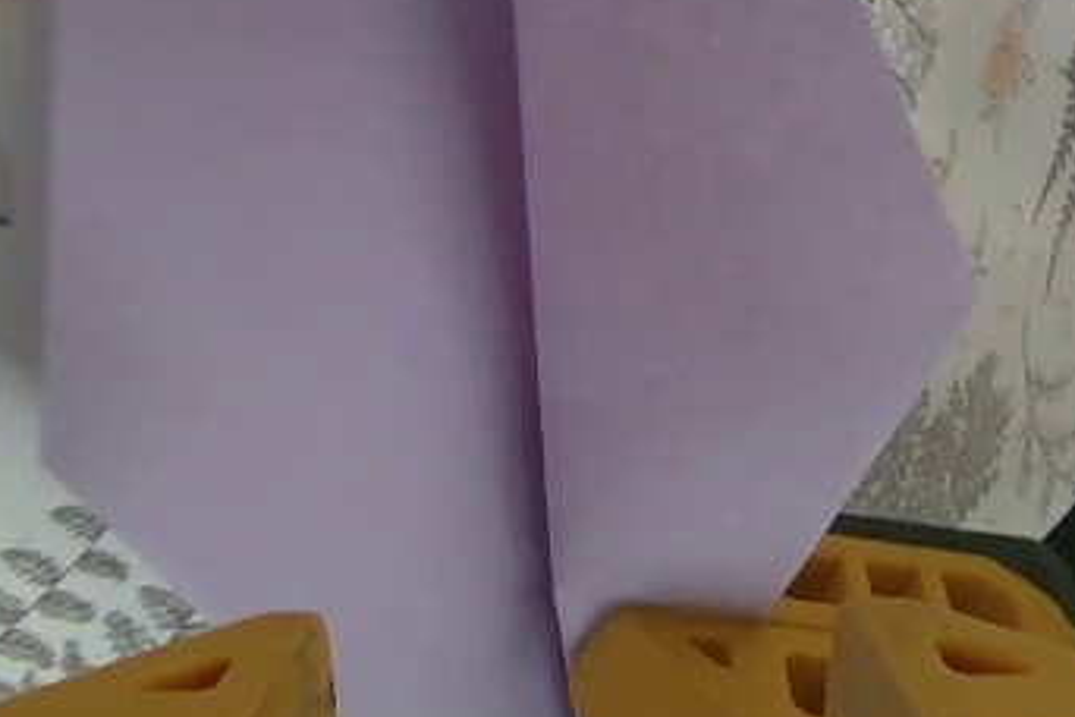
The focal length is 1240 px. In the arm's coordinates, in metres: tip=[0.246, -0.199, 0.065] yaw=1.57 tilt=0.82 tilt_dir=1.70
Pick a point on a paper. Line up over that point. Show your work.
Paper: pixel (300, 391)
Spot straight below the gripper: (198, 423)
Offset right in the image ≈ 0.012 m
Offset up in the image ≈ -0.001 m
Image right, in the arm's axes = (cos(yaw), sin(yaw)) = (cos(1.57), sin(1.57)) = (0.001, 1.000)
Image up, in the arm's axes = (-sin(yaw), cos(yaw)) = (-1.000, 0.001)
Move = offset right * image right + offset up * image up = 0.012 * (0.001, 1.000) + (-0.001) * (-1.000, 0.001) = (0.001, 0.012) m
New position = tip + move = (0.246, -0.199) + (0.001, 0.012) = (0.247, -0.187) m
Length of the move = sqrt(0.001^2 + 0.012^2) = 0.012 m
Lined up before the move (within 0.02 m)? 0.012 < 0.02, so yes
